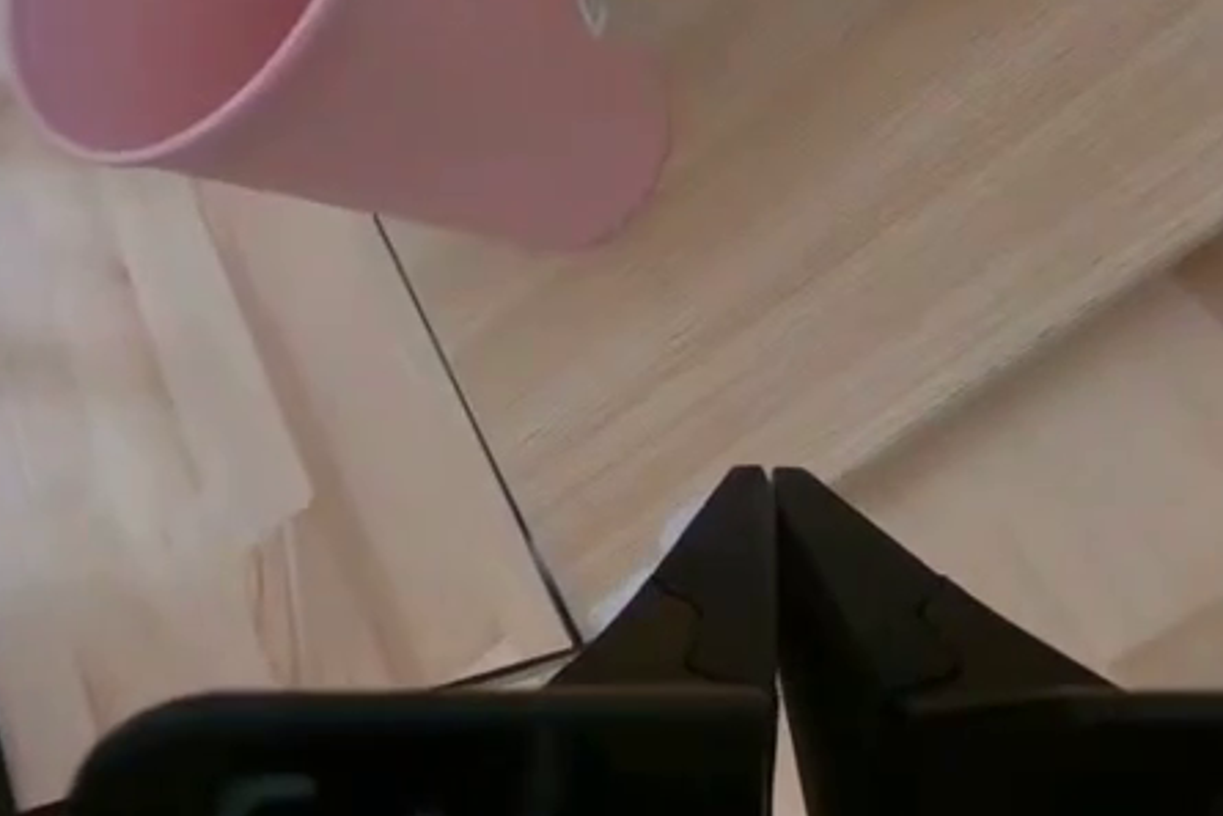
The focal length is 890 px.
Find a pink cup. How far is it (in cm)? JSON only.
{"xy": [303, 28], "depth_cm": 11.0}
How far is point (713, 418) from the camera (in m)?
0.196
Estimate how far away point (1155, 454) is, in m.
0.195
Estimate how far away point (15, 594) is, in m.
0.365
